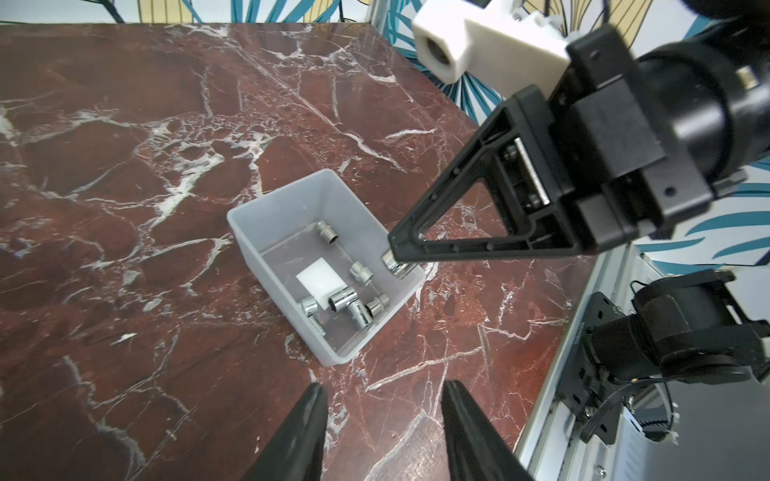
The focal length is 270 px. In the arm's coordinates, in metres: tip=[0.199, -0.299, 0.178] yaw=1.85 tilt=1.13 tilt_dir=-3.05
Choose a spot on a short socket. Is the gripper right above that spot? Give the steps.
Short socket: pixel (346, 294)
Spot straight below the gripper: (311, 424)
Offset right in the picture ~ 0.016 m
Offset up in the picture ~ 0.102 m
Picture right, in the arm's axes = (cos(yaw), sin(yaw)) = (cos(1.85), sin(1.85)) = (-0.276, 0.961)
Picture up, in the arm's axes = (-sin(yaw), cos(yaw)) = (-0.961, -0.276)
Move = offset right * picture right + offset up * picture up = 0.016 * (-0.276, 0.961) + 0.102 * (-0.961, -0.276) = (-0.102, -0.013) m
New position = tip + move = (0.199, -0.299) + (-0.102, -0.013) = (0.097, -0.312) m
Distance to move = sqrt((-0.102)**2 + (-0.013)**2) = 0.103 m
Lined up (within 0.02 m)? 0.103 >= 0.02, so no
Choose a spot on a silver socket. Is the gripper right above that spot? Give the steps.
Silver socket: pixel (330, 236)
Spot straight below the gripper: (311, 424)
Offset right in the picture ~ -0.006 m (measured in the arm's xy plane; from this camera angle, the point appears right of the landing spot)
Offset up in the picture ~ 0.166 m
Picture right, in the arm's axes = (cos(yaw), sin(yaw)) = (cos(1.85), sin(1.85)) = (-0.276, 0.961)
Picture up, in the arm's axes = (-sin(yaw), cos(yaw)) = (-0.961, -0.276)
Move = offset right * picture right + offset up * picture up = -0.006 * (-0.276, 0.961) + 0.166 * (-0.961, -0.276) = (-0.158, -0.052) m
New position = tip + move = (0.199, -0.299) + (-0.158, -0.052) = (0.041, -0.351) m
Distance to move = sqrt((-0.158)**2 + (-0.052)**2) = 0.166 m
Lined up (within 0.02 m)? 0.166 >= 0.02, so no
